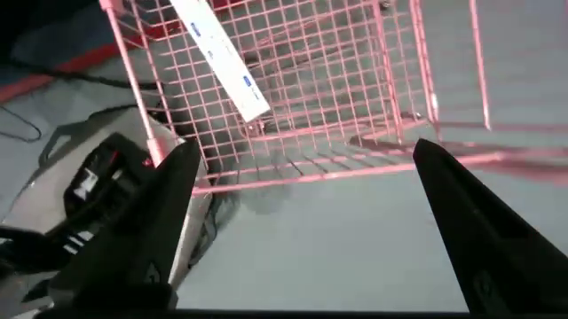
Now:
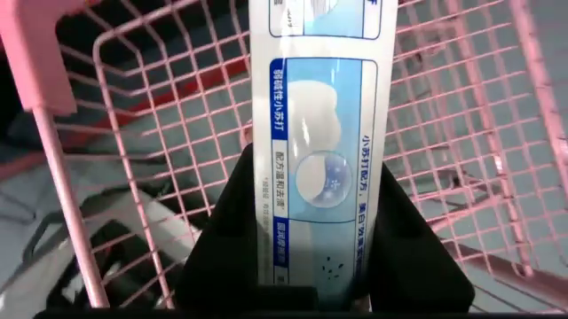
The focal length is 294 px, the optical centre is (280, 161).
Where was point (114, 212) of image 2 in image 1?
[116, 126]
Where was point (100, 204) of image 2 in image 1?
[104, 119]
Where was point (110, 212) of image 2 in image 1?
[113, 126]
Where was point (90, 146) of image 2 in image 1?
[88, 72]
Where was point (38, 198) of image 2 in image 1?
[43, 117]
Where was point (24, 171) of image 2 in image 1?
[26, 93]
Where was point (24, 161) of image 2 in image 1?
[26, 84]
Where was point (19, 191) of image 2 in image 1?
[23, 112]
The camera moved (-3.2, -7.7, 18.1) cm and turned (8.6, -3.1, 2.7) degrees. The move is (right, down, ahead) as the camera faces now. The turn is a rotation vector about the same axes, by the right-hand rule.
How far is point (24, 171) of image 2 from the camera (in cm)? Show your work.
Same point in image 1: (26, 93)
Lens distortion: small
With the camera's turn undone = (26, 93) rotated by (-8.6, 3.1, -2.7) degrees = (55, 151)
Shift in x = 55 − 24 = 31 px
Pixels from centre = 55 − 280 = -225 px
Depth = (focal length × move right − pixels from centre × move ahead) ÷ shift = (294 × (-3.2) − (-225) × 18.1) ÷ 31 = (-940.8 − (-4072.5)) ÷ 31 = 3131.7 ÷ 31 = 101.0 cm
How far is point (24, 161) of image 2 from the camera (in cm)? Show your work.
Same point in image 1: (26, 84)
Lens distortion: small
With the camera's turn undone = (26, 84) rotated by (-8.6, 3.1, -2.7) degrees = (56, 143)
Shift in x = 56 − 24 = 32 px
Pixels from centre = 56 − 280 = -224 px
Depth = (focal length × move right − pixels from centre × move ahead) ÷ shift = (294 × (-3.2) − (-224) × 18.1) ÷ 32 = (-940.8 − (-4054.4)) ÷ 32 = 3113.6 ÷ 32 = 97.3 cm
